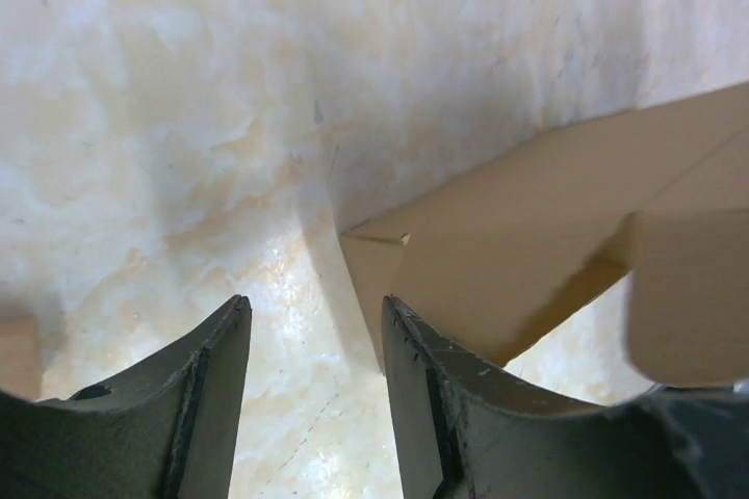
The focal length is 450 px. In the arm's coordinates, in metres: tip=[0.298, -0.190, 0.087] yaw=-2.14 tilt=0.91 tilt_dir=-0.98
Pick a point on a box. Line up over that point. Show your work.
Box: at (612, 200)
Spot straight below the gripper: (245, 281)
Offset right in the picture ≈ 0.087 m
Offset up in the picture ≈ 0.037 m
Picture right, in the arm's axes = (cos(yaw), sin(yaw)) = (cos(-2.14), sin(-2.14)) = (-0.539, -0.842)
Picture up, in the arm's axes = (-sin(yaw), cos(yaw)) = (0.842, -0.539)
Move = offset right × picture right + offset up × picture up = 0.087 × (-0.539, -0.842) + 0.037 × (0.842, -0.539) = (-0.016, -0.093) m
New position = tip + move = (0.298, -0.190) + (-0.016, -0.093) = (0.282, -0.283) m
Distance to move = √((-0.016)² + (-0.093)²) = 0.094 m
Already lined up (within 0.02 m)? 0.094 ≥ 0.02, so no
